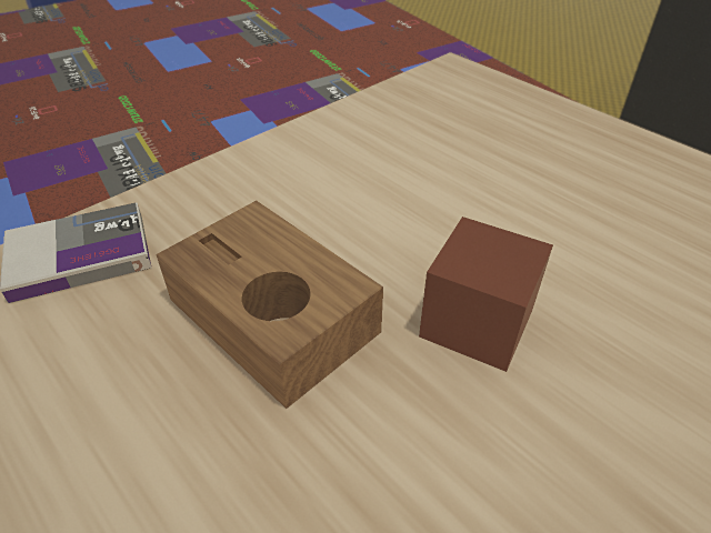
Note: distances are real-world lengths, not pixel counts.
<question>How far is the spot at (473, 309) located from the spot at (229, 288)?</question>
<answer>Approximately 4.0 inches</answer>
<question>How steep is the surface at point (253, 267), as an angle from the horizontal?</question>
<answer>Approximately 0 degrees</answer>
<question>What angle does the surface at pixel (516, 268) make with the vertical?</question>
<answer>Approximately 90 degrees</answer>
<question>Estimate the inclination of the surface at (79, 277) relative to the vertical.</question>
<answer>Approximately 0 degrees</answer>
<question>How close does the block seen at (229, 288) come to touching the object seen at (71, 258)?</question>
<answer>Approximately 1.0 inches</answer>
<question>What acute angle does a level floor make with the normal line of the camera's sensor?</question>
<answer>Approximately 43 degrees</answer>
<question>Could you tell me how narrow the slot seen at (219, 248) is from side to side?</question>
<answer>Approximately 0.3 inches</answer>
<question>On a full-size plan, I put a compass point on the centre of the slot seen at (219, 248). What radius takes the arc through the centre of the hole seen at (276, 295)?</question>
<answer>Approximately 1.6 inches</answer>
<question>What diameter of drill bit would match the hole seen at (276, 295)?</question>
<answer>Approximately 1.1 inches</answer>
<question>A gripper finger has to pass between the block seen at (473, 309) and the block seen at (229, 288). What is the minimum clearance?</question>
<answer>Approximately 0.7 inches</answer>
